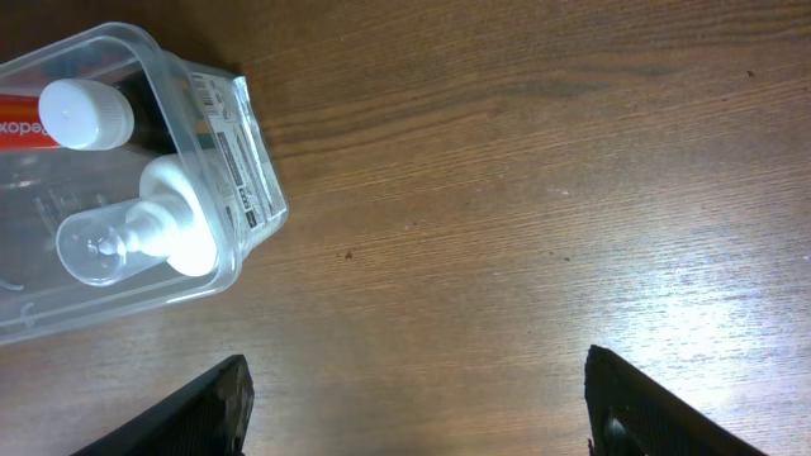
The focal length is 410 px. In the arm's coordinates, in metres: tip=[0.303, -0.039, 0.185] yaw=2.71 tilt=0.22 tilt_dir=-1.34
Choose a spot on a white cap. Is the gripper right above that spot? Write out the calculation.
White cap: pixel (85, 109)
Going straight down, the gripper lands at: (442, 206)
Offset right in the picture ≈ -0.148 m
Offset up in the picture ≈ 0.062 m
Picture right, in the arm's axes = (cos(yaw), sin(yaw)) = (cos(2.71), sin(2.71)) = (-0.908, 0.418)
Picture up, in the arm's axes = (-sin(yaw), cos(yaw)) = (-0.418, -0.908)
Move = offset right × picture right + offset up × picture up = -0.148 × (-0.908, 0.418) + 0.062 × (-0.418, -0.908) = (0.108, -0.118) m
Goal = tip + move = (0.303, -0.039) + (0.108, -0.118) = (0.411, -0.157) m
Distance to move = √(0.108² + (-0.118)²) = 0.160 m
Lined up (within 0.02 m)? 0.160 ≥ 0.02, so no
